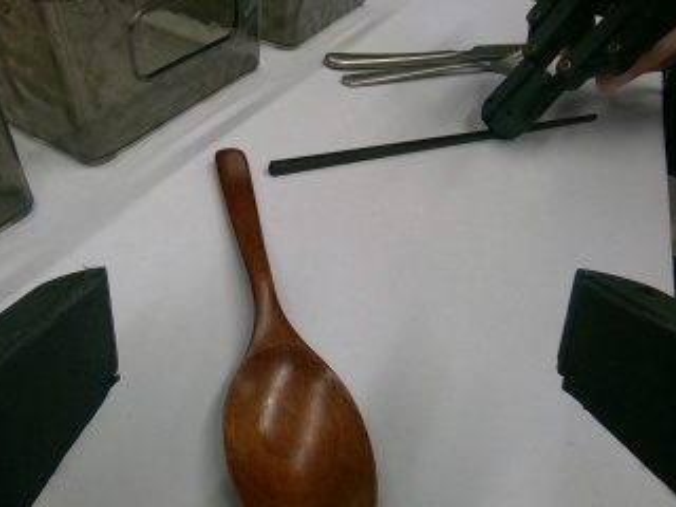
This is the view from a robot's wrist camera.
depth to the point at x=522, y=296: 20.5 cm
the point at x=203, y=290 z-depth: 17.7 cm
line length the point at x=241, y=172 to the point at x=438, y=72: 19.9 cm
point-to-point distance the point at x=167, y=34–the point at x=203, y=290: 23.2 cm
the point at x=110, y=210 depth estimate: 19.8 cm
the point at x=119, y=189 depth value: 20.8 cm
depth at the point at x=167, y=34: 31.7 cm
